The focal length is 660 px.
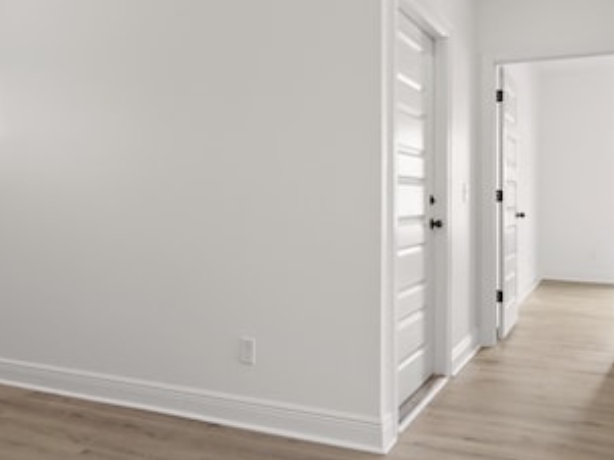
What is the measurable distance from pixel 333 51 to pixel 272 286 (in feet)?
3.68

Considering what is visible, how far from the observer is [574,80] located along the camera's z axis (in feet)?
28.1

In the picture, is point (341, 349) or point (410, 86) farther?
point (410, 86)

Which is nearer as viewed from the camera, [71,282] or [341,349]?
[341,349]

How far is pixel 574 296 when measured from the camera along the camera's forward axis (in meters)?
7.29

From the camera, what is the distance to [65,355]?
3.78 meters

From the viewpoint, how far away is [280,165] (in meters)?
3.08

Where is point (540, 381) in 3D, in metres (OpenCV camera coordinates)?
(1.41, 0.92, 3.96)

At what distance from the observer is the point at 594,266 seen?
8489 millimetres

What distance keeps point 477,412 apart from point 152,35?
258cm

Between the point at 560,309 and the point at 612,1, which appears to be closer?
the point at 612,1

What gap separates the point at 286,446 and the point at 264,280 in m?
0.75

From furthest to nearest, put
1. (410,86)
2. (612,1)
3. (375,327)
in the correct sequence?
(612,1), (410,86), (375,327)

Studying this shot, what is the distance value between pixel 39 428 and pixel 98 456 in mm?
526

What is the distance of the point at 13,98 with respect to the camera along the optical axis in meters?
3.96

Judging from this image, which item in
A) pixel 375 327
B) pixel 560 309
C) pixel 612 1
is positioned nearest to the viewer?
pixel 375 327

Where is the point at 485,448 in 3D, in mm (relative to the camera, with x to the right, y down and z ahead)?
(793, 967, 2922)

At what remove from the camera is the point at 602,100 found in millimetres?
8399

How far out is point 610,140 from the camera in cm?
836

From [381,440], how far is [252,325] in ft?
2.63

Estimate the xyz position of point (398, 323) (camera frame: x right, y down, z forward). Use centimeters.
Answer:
(44, 45, 316)

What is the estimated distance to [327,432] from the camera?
2989 mm

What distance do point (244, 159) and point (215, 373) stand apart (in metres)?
1.06
